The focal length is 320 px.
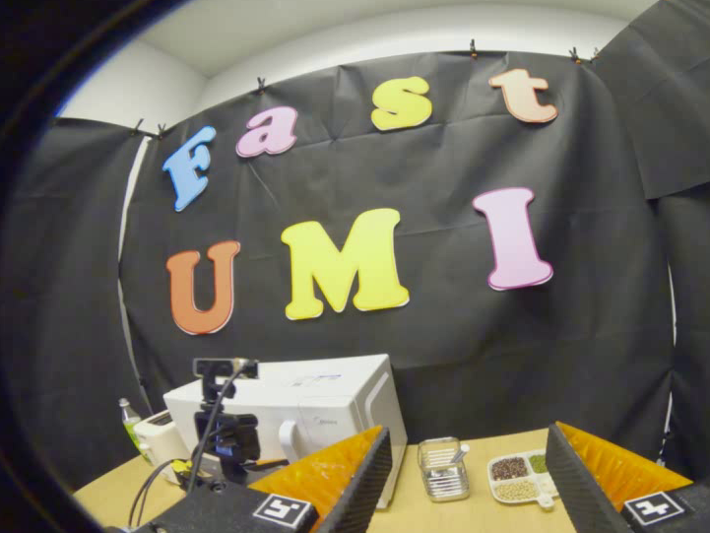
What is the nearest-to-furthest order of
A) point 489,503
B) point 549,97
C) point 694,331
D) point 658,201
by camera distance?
1. point 489,503
2. point 694,331
3. point 658,201
4. point 549,97

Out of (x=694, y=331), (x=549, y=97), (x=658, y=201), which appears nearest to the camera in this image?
(x=694, y=331)

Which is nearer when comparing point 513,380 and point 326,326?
point 513,380

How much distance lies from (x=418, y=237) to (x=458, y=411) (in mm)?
527

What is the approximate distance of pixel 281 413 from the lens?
414 mm

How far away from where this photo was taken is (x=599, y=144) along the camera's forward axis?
65.6 centimetres

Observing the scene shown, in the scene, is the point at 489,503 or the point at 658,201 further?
the point at 658,201

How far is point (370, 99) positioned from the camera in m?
0.950

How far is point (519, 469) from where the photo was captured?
1.244 ft

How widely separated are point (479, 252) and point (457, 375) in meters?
0.360

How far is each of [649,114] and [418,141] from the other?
28.12 inches

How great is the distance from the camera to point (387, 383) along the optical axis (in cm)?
60.2

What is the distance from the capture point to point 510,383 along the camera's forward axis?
664mm

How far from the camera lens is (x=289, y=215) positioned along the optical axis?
94.7 centimetres

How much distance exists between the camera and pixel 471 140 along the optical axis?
0.808m

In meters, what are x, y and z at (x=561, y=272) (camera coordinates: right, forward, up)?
(0.504, 0.660, -0.005)

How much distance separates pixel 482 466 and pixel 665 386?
0.615 metres

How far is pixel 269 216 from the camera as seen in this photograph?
0.967m

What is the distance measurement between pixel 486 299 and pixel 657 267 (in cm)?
49.1

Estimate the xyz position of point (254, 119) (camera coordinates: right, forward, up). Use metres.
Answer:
(-0.437, 1.054, 0.635)

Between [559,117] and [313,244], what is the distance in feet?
2.806

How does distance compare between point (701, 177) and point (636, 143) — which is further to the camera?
point (636, 143)

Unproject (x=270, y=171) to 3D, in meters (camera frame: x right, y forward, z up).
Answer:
(-0.303, 0.995, 0.356)
